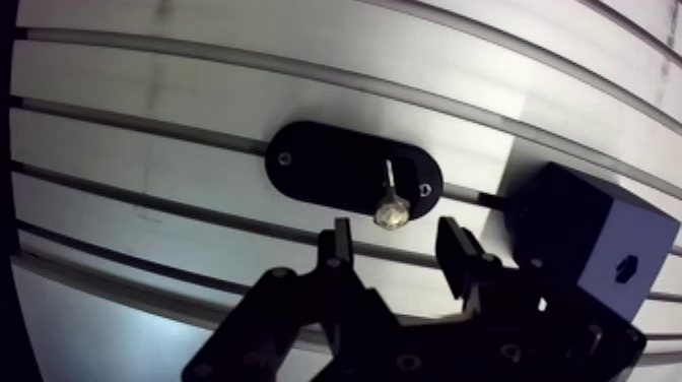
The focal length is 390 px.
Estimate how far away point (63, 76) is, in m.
0.205
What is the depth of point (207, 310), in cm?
26.3
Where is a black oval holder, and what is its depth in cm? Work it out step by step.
Pixel: (325, 160)
Edge pixels: (266, 152), (441, 190)
Span in the image = √((441 − 266)² + (190 − 152)²) = 179 px
Real span ≈ 10.3 cm
Distance = focal length × real span ÷ span in the image = 390 × 10.3 ÷ 179 = 22.4 cm
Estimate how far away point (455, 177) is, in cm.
23.0
